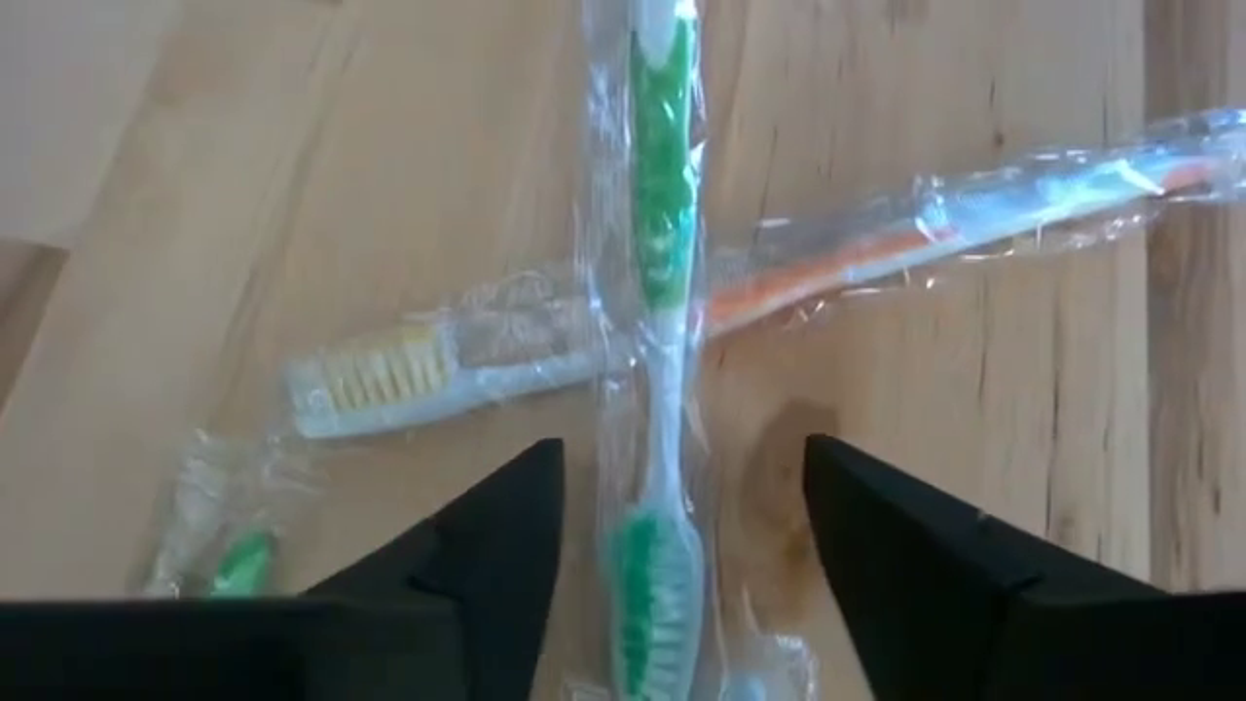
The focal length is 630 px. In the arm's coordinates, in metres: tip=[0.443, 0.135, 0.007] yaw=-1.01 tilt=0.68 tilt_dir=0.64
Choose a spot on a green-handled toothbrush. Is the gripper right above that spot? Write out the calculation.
Green-handled toothbrush: pixel (659, 333)
Going straight down, the gripper lands at: (694, 466)
Error right in the image ≈ -0.006 m
Error up in the image ≈ 0.025 m
Image right, in the arm's axes = (cos(yaw), sin(yaw)) = (cos(-1.01), sin(-1.01)) = (0.532, -0.847)
Image up, in the arm's axes = (-sin(yaw), cos(yaw)) = (0.847, 0.532)
Move = error right * image right + error up * image up = -0.006 * (0.532, -0.847) + 0.025 * (0.847, 0.532) = (0.018, 0.018) m
New position = tip + move = (0.443, 0.135) + (0.018, 0.018) = (0.461, 0.153) m
Distance to move = sqrt(0.018^2 + 0.018^2) = 0.025 m
Lined up (within 0.02 m)? 0.025 >= 0.02, so no
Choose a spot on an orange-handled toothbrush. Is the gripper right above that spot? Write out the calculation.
Orange-handled toothbrush: pixel (826, 267)
Going straight down, the gripper lands at: (694, 466)
Error right in the image ≈ 0.028 m
Error up in the image ≈ 0.040 m
Image right, in the arm's axes = (cos(yaw), sin(yaw)) = (cos(-1.01), sin(-1.01)) = (0.532, -0.847)
Image up, in the arm's axes = (-sin(yaw), cos(yaw)) = (0.847, 0.532)
Move = error right * image right + error up * image up = 0.028 * (0.532, -0.847) + 0.040 * (0.847, 0.532) = (0.049, -0.002) m
New position = tip + move = (0.443, 0.135) + (0.049, -0.002) = (0.492, 0.133) m
Distance to move = sqrt(0.049^2 + (-0.002)^2) = 0.049 m
Lined up (within 0.02 m)? 0.049 >= 0.02, so no
